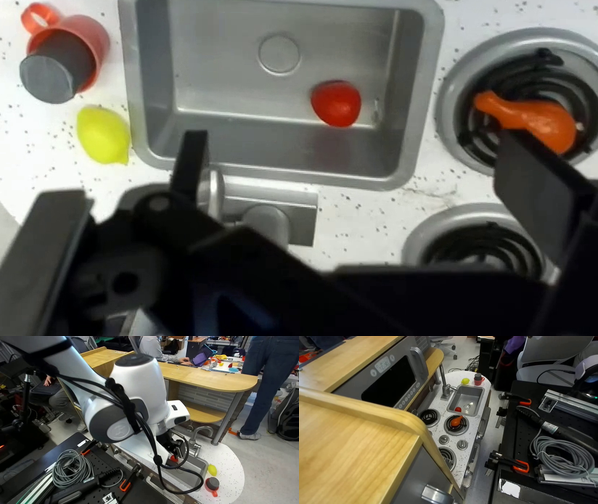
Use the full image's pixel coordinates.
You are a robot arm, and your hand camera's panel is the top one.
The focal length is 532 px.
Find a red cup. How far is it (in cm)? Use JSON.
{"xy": [88, 37], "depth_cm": 41.8}
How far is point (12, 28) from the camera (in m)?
0.45
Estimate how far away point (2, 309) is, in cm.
8.4
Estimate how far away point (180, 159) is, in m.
0.14
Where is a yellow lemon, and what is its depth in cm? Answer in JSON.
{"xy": [104, 135], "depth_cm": 45.6}
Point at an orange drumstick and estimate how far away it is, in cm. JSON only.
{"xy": [533, 118], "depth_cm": 37.0}
